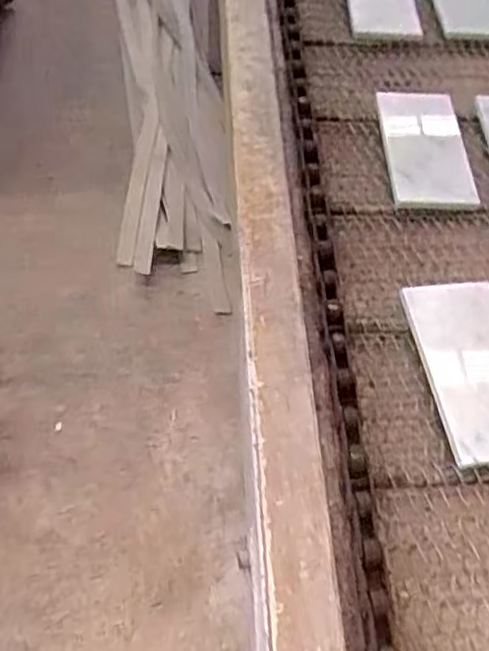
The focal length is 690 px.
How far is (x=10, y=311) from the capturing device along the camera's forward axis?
63.68 inches

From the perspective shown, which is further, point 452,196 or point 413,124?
point 413,124

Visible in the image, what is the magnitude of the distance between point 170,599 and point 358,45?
37.72 inches

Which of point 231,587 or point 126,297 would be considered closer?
point 231,587

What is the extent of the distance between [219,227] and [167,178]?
197mm

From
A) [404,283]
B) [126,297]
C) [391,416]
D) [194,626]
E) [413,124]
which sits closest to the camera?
[391,416]

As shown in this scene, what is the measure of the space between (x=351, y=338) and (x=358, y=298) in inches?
1.85

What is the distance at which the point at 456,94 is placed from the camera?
76.2 centimetres

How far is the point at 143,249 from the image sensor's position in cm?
170.1

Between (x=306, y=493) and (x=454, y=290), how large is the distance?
220 millimetres

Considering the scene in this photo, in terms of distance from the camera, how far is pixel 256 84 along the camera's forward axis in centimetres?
75.6

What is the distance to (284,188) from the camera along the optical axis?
2.186 ft

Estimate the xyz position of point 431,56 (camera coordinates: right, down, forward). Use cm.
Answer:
(22.5, -32.4, 81.9)

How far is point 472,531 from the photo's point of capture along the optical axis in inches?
19.40

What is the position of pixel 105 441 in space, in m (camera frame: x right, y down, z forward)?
(-0.282, 0.236, 1.416)

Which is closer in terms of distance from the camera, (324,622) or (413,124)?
(324,622)

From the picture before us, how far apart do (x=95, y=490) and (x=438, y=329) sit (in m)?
0.96

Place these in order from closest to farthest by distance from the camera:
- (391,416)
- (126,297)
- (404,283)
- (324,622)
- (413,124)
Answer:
1. (324,622)
2. (391,416)
3. (404,283)
4. (413,124)
5. (126,297)

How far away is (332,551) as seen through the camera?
1.550 ft

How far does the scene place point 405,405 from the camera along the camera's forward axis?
0.54 m

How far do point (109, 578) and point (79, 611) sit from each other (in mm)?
72

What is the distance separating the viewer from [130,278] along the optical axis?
1668 mm

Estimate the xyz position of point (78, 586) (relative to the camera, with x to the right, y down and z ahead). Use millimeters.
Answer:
(-295, 464, 1244)
